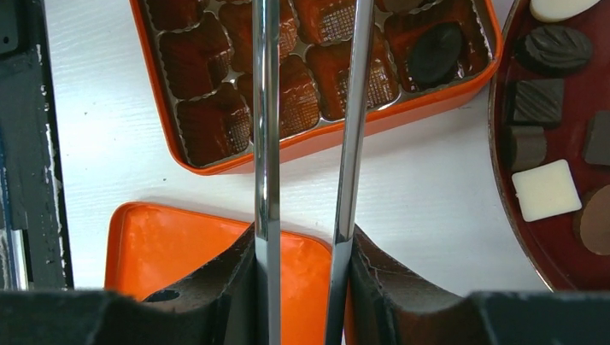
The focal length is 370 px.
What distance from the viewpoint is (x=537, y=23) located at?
19.8cm

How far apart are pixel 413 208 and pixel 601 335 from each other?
205 mm

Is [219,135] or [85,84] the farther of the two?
[85,84]

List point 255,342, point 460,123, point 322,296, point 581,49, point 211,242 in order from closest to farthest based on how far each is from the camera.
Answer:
point 255,342, point 581,49, point 460,123, point 322,296, point 211,242

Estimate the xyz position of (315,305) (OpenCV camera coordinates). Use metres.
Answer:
(0.007, 0.091, 0.250)

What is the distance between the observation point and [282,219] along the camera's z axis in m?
0.259

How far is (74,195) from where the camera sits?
0.316 metres

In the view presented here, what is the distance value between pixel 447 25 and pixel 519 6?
3.5cm

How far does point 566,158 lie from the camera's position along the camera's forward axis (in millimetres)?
200

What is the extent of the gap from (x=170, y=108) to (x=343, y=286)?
0.166 metres

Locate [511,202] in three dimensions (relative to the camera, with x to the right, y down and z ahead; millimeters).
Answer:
(109, 16, 194)

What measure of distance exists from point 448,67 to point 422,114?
0.028 meters

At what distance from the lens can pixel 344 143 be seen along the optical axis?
96mm

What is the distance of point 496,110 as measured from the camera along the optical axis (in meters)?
0.196

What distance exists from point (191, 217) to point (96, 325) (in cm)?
25.5

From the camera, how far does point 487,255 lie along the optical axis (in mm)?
219

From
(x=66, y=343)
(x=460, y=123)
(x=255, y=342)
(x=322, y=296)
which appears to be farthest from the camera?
(x=322, y=296)

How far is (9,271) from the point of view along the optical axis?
1.106 ft

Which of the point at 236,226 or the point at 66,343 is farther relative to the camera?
the point at 236,226

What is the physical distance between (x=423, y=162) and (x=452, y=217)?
0.038m

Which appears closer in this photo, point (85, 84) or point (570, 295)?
point (570, 295)

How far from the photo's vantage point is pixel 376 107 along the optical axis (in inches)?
9.10

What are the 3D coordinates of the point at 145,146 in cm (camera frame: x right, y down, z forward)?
(-12.6, -2.0, 29.2)
